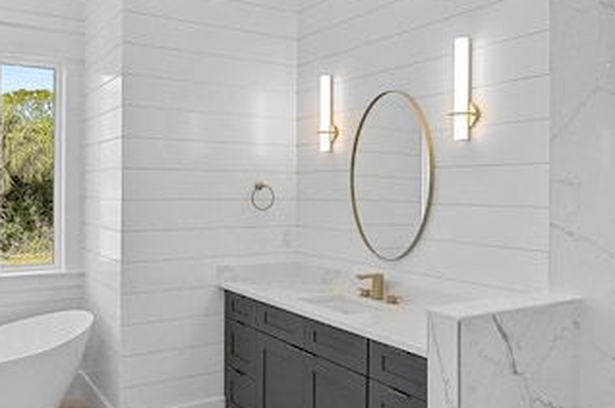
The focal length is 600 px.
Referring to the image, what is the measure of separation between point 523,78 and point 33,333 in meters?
3.09

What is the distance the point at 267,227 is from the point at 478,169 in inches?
58.8

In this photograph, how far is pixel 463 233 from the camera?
2801 millimetres

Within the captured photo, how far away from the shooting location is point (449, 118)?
2862mm

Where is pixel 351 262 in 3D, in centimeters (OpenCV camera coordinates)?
(24, 33, 345)

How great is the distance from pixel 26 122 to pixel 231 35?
5.03 ft

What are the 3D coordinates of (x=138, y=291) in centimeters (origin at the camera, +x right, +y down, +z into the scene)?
(-96, 49, 331)

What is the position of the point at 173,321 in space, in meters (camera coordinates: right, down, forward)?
(-0.79, 0.69, 3.44)

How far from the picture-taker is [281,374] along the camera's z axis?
3.09m

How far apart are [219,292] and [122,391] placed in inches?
30.8

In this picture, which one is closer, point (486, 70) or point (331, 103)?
point (486, 70)

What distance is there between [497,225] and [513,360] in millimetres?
699

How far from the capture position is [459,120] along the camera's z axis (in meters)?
2.76

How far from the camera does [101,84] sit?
3.62 m

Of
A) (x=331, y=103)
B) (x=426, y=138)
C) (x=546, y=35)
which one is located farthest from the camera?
(x=331, y=103)

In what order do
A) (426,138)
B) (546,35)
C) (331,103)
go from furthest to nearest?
1. (331,103)
2. (426,138)
3. (546,35)

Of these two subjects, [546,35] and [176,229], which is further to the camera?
[176,229]

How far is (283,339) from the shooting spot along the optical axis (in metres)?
3.06

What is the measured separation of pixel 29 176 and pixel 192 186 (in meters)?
1.27

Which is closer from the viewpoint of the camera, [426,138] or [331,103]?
[426,138]

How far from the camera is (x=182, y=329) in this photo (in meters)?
3.47

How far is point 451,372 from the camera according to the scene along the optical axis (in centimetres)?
196

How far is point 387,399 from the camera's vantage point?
2.43 meters
